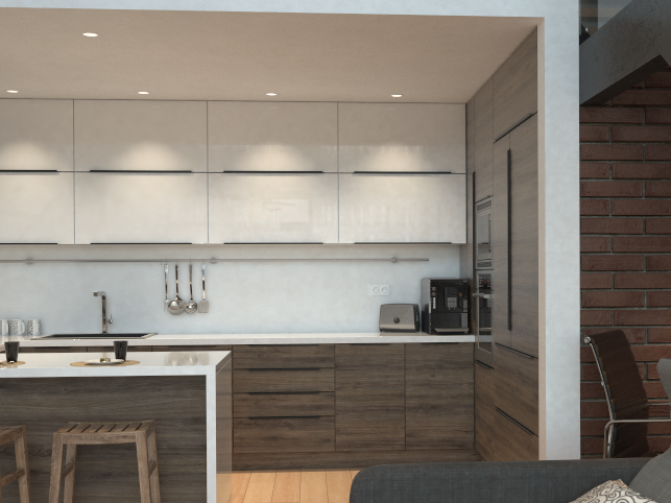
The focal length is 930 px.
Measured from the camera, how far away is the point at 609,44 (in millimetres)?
3719

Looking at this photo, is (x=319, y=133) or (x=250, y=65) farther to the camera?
(x=319, y=133)

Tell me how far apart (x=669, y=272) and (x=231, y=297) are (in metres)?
3.24

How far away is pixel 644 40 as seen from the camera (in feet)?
10.9

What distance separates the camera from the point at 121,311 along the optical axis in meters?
6.45

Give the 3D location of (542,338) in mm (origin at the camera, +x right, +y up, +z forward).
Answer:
(945, -399, 4181)

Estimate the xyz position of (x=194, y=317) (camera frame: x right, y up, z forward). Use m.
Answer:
(-0.97, -0.46, 6.46)

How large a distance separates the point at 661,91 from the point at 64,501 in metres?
3.25

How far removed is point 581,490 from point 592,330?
144 centimetres

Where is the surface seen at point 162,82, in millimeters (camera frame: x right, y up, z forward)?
(-1033, 1006, 5639)

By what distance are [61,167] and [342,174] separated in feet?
6.01

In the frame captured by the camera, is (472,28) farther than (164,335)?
No

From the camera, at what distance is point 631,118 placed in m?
4.15

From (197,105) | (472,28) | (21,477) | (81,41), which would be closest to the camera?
(21,477)

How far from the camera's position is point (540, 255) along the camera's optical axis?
4.22 meters

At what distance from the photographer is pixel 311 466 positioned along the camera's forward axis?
19.4 ft

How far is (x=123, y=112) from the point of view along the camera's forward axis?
6169 mm

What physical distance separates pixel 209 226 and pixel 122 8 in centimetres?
225

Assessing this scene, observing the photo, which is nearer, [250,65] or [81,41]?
[81,41]

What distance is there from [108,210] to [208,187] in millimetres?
664

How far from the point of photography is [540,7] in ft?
13.6

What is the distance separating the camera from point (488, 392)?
544cm

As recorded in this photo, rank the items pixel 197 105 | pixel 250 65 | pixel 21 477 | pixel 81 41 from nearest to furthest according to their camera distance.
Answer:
pixel 21 477 → pixel 81 41 → pixel 250 65 → pixel 197 105
